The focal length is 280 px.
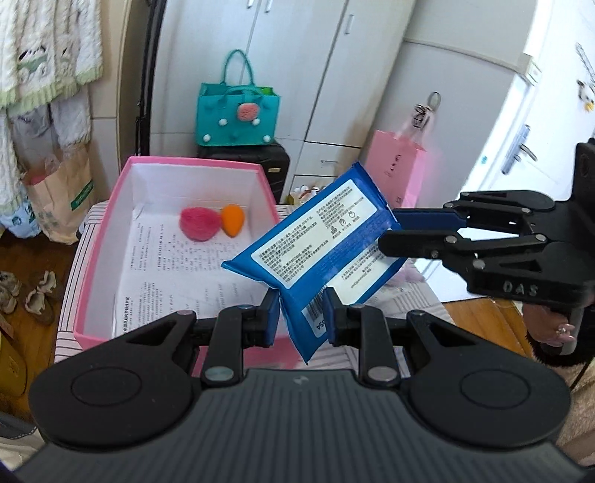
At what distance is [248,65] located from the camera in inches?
36.58

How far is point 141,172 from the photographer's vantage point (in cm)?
35.9

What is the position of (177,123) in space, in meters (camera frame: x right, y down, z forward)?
(-0.492, -0.428, 0.989)

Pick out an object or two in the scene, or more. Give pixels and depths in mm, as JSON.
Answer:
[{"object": "open pink cardboard box", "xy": [123, 193], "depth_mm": 318}]

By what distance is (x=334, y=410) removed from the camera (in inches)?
1.83

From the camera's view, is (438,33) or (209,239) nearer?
(209,239)

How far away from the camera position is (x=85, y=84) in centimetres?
73.6

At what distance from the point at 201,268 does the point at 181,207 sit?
0.12m

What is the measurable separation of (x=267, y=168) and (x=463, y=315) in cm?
135.5

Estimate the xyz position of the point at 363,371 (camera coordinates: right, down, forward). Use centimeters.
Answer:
(1.6, 3.6, 6.2)

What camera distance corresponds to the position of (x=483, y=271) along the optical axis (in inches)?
4.69

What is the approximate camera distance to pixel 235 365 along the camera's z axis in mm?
65

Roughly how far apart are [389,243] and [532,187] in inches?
50.47

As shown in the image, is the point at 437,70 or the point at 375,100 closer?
the point at 437,70

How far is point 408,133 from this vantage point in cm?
105.6

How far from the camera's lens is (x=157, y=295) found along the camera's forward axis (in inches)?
12.18

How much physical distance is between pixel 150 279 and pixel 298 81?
1.02 metres

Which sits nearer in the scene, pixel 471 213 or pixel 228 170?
pixel 471 213
